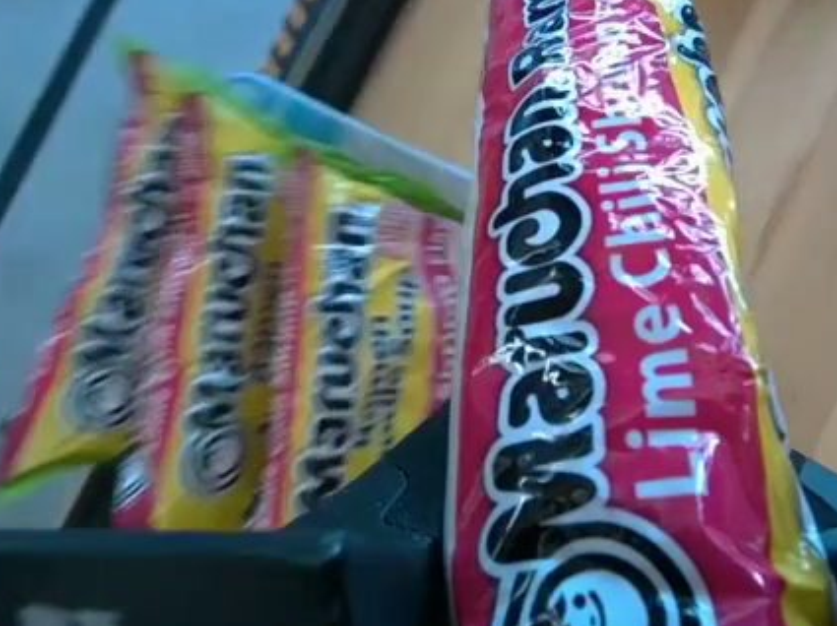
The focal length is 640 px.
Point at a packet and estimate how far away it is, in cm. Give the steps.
Pixel: (69, 430)
Edges: (54, 469), (175, 107)
Apparent size = √((175 − 54)² + (469 − 107)²) = 382 px
Real size ≈ 11.0 cm
Distance = focal length × real size / apparent size = 640 × 11.0 / 382 = 18.4 cm
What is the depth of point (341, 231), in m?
0.173
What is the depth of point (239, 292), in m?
0.178
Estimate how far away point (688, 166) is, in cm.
7.4
